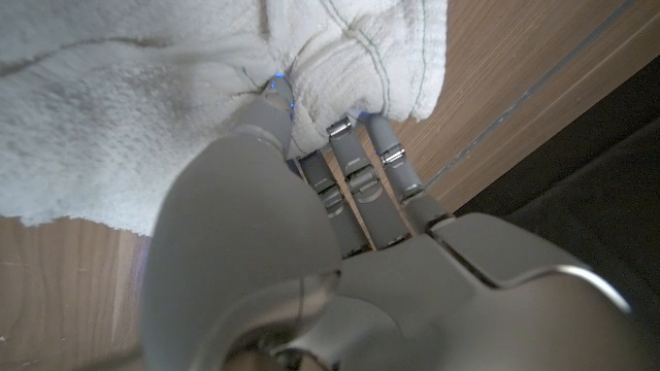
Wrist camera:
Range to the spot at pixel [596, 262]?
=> 0.394 m
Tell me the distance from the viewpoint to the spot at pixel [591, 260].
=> 0.398 m
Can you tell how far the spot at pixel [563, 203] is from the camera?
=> 0.429 m
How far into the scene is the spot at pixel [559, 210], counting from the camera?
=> 0.432 m
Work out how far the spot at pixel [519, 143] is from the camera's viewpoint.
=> 0.363 m
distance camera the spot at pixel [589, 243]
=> 0.401 m
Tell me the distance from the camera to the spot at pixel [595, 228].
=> 0.397 m
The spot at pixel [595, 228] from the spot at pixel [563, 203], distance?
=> 0.054 m
